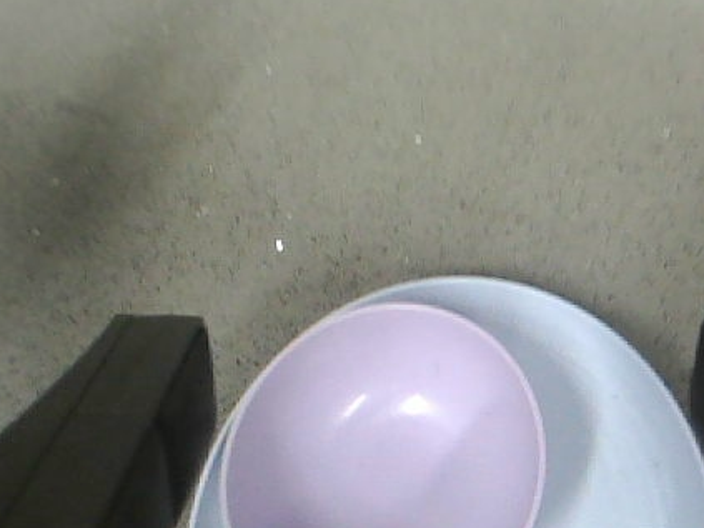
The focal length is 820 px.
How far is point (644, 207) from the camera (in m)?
0.47
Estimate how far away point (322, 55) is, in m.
0.58
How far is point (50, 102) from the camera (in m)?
0.58
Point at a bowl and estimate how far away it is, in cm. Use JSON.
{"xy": [388, 438], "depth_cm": 38.7}
